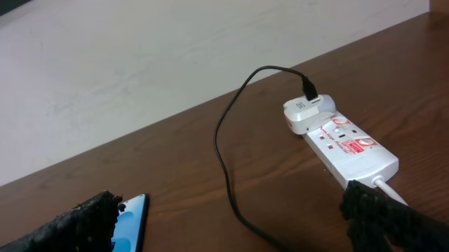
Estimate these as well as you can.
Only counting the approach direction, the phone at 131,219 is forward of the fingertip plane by 0.177m.
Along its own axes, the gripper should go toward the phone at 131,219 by 0.137m to the left and 0.199m down.
